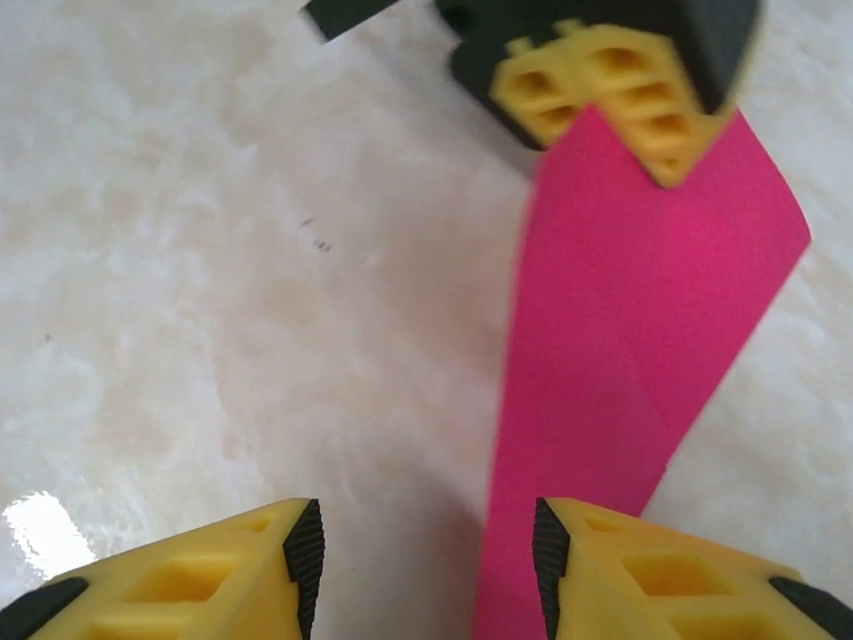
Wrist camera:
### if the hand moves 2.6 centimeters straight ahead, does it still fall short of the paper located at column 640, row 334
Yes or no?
yes

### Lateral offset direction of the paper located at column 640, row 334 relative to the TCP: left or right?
right

